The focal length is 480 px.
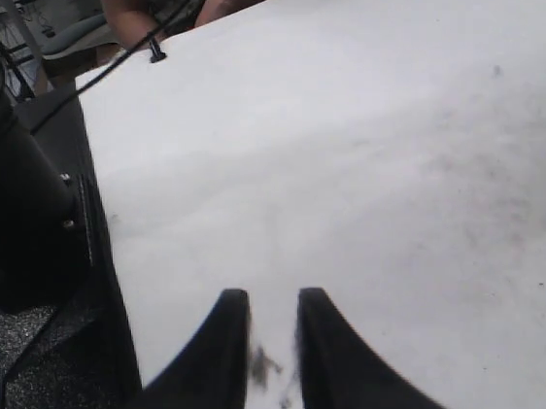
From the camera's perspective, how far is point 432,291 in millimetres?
265

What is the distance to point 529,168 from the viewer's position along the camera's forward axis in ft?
1.031

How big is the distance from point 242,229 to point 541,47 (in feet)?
1.013

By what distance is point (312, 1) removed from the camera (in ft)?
2.084

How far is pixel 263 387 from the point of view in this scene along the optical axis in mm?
250

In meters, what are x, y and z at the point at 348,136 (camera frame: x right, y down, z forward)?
(0.062, -0.056, 0.391)

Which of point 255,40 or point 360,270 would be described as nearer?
point 360,270

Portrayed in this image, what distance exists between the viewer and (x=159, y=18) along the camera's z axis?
0.795 m

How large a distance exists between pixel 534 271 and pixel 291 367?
14.0cm

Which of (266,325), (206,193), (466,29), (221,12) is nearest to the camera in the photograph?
(266,325)

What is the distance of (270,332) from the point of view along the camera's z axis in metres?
0.272

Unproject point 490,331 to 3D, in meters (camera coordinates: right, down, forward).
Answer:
(0.108, 0.063, 0.241)

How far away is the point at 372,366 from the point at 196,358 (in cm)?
3.0

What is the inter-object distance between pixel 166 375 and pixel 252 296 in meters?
0.217

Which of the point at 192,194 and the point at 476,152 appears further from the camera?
the point at 192,194

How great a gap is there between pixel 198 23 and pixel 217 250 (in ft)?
1.611

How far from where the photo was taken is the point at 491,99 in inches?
14.90

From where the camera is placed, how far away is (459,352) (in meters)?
0.238

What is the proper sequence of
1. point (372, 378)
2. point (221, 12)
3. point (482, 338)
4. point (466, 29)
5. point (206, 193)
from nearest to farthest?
1. point (372, 378)
2. point (482, 338)
3. point (206, 193)
4. point (466, 29)
5. point (221, 12)

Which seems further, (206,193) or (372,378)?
(206,193)

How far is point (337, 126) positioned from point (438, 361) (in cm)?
22.2

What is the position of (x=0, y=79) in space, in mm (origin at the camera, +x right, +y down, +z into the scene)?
(-189, -87, 329)

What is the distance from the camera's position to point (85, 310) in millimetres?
312
